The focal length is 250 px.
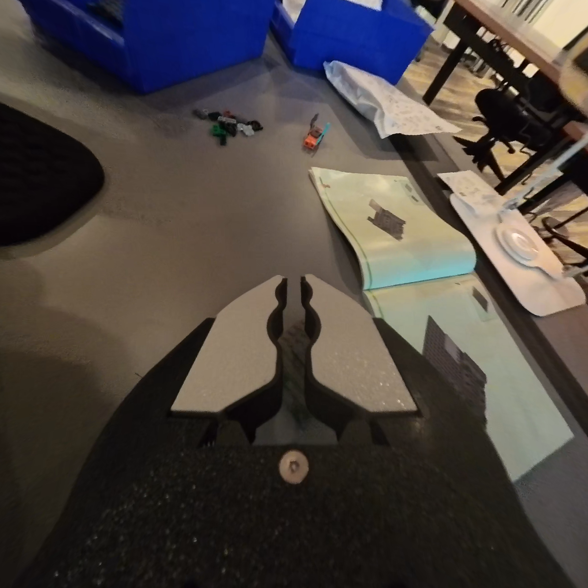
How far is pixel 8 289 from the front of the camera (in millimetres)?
175

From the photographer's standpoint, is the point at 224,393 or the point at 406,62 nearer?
the point at 224,393

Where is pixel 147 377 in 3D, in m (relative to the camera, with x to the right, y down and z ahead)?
(-0.043, 0.025, 0.073)

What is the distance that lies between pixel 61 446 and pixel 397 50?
2.498 feet

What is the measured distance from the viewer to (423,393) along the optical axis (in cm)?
6.8

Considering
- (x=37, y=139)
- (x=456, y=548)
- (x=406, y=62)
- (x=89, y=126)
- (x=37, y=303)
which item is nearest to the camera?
(x=456, y=548)

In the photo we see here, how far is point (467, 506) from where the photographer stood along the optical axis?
44 mm

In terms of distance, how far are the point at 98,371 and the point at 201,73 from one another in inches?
16.57

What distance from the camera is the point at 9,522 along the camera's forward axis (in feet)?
0.420

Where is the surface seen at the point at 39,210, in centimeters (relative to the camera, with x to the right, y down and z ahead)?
(-20.1, -6.5, 19.4)

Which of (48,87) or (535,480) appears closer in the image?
(535,480)

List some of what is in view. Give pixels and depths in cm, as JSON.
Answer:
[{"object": "studded plate", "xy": [294, 353], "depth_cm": 21.1}]

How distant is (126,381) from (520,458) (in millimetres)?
340

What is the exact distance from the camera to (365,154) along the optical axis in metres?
0.399

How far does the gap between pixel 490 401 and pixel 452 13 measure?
237.4cm

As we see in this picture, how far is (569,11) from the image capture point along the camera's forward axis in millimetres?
2951

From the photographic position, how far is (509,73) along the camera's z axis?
1.370 m

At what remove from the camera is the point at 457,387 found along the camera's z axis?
0.795 ft
